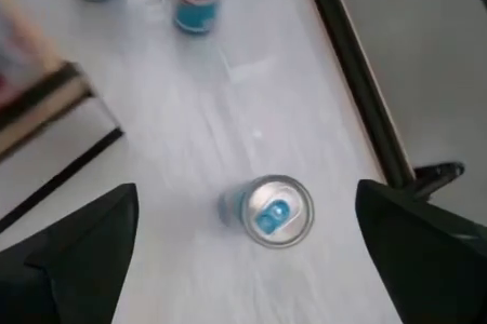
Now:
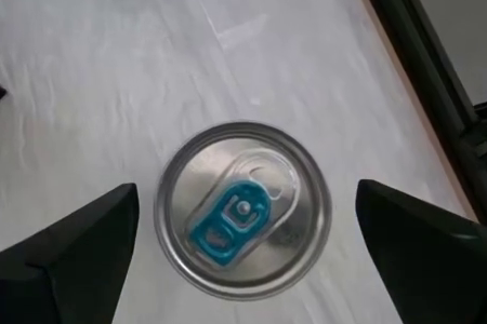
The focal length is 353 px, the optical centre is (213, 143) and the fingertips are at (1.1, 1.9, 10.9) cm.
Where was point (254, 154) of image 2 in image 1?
[283, 189]
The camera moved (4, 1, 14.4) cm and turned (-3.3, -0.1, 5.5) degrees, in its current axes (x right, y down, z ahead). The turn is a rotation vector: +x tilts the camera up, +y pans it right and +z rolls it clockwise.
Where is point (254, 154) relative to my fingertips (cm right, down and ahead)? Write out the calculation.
Match in image 1: (283, 189)
Lens distortion: small
Corrected for the turn = (283, 189) rotated by (3.3, 0.1, -5.5) degrees = (286, 162)
Disparity in x = 286 - 254 = 32 px
Pixels from centre = 286 - 213 = 73 px
Depth = (focal length * move right - pixels from centre * move ahead) / disparity = (353 * 4 - 73 * 14.4) / 32 = (1412 - 1051.2) / 32 = 360.8 / 32 = 11.3 cm
Right of the camera = (x - centre x) * depth / focal length = (254 - 213) * 11.3 / 353 = 1.3 cm
Down from the camera = (y - centre y) * depth / focal length = (154 - 143) * 11.3 / 353 = 0.4 cm
Offset = (right, down, depth) - fingertips = (1.3, 0.4, 11.3) - (1.1, 1.9, 10.9) = (0.2, -1.5, 0.4) cm
Is that point where the fingertips would close? maybe
